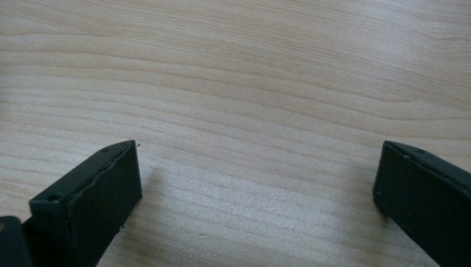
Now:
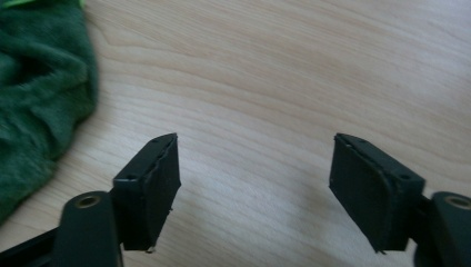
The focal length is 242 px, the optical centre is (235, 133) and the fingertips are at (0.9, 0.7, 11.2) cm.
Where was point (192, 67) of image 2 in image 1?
[102, 47]
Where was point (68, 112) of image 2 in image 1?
out of view
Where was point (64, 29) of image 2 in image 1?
out of view
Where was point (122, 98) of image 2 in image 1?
[17, 90]
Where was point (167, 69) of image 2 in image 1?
[72, 53]
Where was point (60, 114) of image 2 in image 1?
out of view
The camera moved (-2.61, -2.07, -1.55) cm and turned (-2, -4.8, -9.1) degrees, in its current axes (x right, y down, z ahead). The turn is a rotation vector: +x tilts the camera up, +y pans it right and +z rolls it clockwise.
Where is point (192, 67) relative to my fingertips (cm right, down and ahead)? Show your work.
In image 1: (102, 47)
Lens distortion: small
Without the rotation = (102, 47) rotated by (2, 4.8, 9.1) degrees = (141, 23)
Disparity in x = 141 - 192 = -51 px
Pixels from centre = 141 - 235 = -94 px
Depth = (focal length * move right - pixels from centre * move ahead) / disparity = (242 * (-2.61) - (-94) * (-1.55)) / (-51) = (-631.62 - 145.7) / (-51) = -777.32 / (-51) = 15.2 cm
Right of the camera = (x - centre x) * depth / focal length = (192 - 235) * 15.2 / 242 = -2.7 cm
Down from the camera = (y - centre y) * depth / focal length = (67 - 133) * 15.2 / 242 = -4.1 cm
From the fingertips = (right, down, depth) - fingertips = (-2.7, -4.1, 15.2) - (0.9, 0.7, 11.2) = (-3.6, -4.8, 4.0) cm
Between the fingers? no
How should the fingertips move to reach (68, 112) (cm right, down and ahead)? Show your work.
In image 1: out of view, so can't triangulate
Estimated depth: about 12.4 cm
Right of the camera = (x - centre x) * depth / focal length = (68 - 235) * 12.4 / 242 = -8.6 cm
Down from the camera = (y - centre y) * depth / focal length = (112 - 133) * 12.4 / 242 = -1.1 cm
From the fingertips = (right, down, depth) - fingertips = (-8.6, -1.1, 12.4) - (0.9, 0.7, 11.2) = (-9.5, -1.8, 1.2) cm
Between the fingers? no
